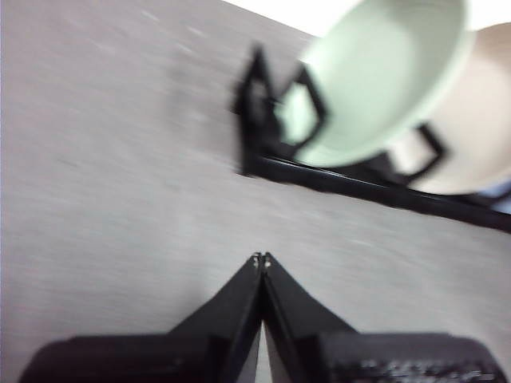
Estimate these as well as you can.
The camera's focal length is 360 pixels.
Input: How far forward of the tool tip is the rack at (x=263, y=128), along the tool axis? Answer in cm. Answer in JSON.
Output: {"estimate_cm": 18.2}
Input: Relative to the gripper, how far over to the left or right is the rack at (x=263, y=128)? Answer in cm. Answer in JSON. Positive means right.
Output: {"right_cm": 0.2}
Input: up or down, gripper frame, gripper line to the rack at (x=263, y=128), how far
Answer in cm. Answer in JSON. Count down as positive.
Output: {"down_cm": -1.7}
